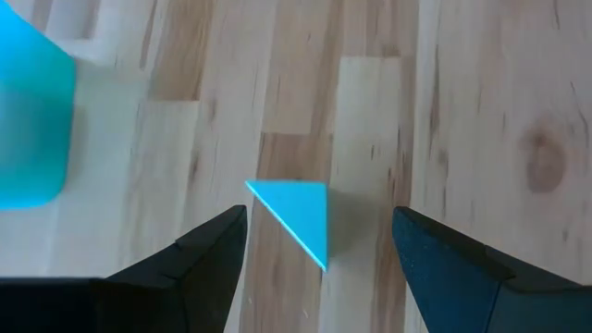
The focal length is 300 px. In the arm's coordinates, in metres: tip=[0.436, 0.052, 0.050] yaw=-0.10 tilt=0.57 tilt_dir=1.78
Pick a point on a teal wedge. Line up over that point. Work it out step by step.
Teal wedge: at (298, 219)
Where the gripper would land: (337, 223)
Error right in the picture: about -0.017 m
Error up in the picture: about 0.001 m
Picture right, in the arm's axes = (cos(yaw), sin(yaw)) = (cos(-0.10), sin(-0.10)) = (0.995, -0.100)
Picture up, in the arm's axes = (-sin(yaw), cos(yaw)) = (0.100, 0.995)
Move = error right * picture right + error up * picture up = -0.017 * (0.995, -0.100) + 0.001 * (0.100, 0.995) = (-0.017, 0.003) m
New position = tip + move = (0.436, 0.052) + (-0.017, 0.003) = (0.419, 0.055) m
Length of the move = sqrt((-0.017)^2 + 0.003^2) = 0.017 m
Lined up to begin with (within 0.02 m)? 0.017 < 0.02, so yes
